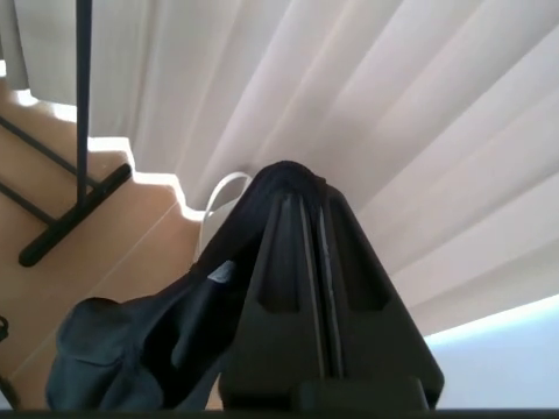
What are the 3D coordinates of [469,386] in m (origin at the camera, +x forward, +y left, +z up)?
(0.826, -0.419, -0.391)

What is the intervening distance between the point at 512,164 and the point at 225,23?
0.603 meters

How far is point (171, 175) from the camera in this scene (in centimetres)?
119.7

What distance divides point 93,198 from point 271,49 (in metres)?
0.684

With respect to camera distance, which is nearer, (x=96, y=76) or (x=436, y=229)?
(x=436, y=229)

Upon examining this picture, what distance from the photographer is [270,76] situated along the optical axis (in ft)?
2.427

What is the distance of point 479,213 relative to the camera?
0.726 m

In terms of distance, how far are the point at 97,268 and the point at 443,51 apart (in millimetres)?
932

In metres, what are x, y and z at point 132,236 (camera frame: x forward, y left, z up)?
(1.079, 0.420, -0.078)

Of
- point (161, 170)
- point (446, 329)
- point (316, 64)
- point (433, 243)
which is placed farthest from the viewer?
point (161, 170)

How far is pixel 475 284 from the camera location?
2.803ft

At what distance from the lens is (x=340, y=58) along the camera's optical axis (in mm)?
661

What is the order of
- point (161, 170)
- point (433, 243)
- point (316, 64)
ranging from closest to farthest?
1. point (316, 64)
2. point (433, 243)
3. point (161, 170)

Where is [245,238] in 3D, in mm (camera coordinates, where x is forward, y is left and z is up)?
(132, 12, -10)

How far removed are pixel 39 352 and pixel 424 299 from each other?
3.053 ft

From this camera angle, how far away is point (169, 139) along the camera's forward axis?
41.11 inches

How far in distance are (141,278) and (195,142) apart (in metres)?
0.398

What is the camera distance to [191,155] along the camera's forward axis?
1062 mm

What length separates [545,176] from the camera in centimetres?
62.0

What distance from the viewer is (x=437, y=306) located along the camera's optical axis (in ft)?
3.138

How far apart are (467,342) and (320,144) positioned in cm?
60.3

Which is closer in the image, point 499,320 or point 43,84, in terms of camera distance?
point 499,320
